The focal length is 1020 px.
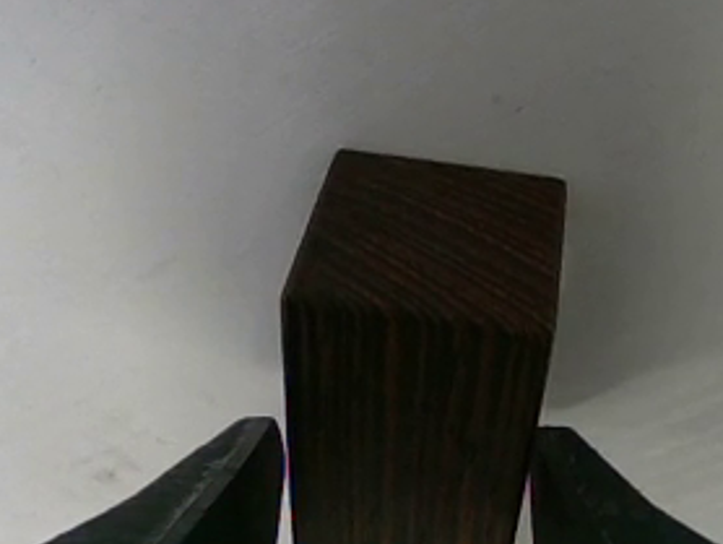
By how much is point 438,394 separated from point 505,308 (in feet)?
0.043

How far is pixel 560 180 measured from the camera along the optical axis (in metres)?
0.126

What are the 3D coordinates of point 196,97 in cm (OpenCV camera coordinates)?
(-2.0, -2.1, 12.9)

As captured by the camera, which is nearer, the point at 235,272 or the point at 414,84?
the point at 414,84

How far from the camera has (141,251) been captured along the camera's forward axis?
147mm

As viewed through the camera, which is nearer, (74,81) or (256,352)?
(74,81)

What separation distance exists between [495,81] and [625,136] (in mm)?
17

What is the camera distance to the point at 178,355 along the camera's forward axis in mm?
160

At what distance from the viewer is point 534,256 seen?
0.115 m

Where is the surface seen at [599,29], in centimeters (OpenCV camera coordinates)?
(2.7, -2.7, 11.3)

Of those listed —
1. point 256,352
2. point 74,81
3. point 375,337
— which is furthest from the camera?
point 256,352

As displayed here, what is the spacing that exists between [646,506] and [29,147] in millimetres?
91

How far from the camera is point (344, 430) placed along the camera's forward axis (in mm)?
121

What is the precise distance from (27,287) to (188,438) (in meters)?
0.037

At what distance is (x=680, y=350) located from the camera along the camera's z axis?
0.140 meters

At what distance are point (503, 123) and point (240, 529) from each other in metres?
0.059

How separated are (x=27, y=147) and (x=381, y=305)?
0.059m

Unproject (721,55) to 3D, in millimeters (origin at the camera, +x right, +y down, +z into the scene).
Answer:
(40, -24, 112)

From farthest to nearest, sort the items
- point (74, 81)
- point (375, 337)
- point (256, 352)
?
point (256, 352)
point (74, 81)
point (375, 337)

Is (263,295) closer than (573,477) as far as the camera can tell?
No

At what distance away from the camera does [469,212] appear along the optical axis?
0.121m

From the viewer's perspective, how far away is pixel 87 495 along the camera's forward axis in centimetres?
18.8

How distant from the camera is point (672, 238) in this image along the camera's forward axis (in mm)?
128
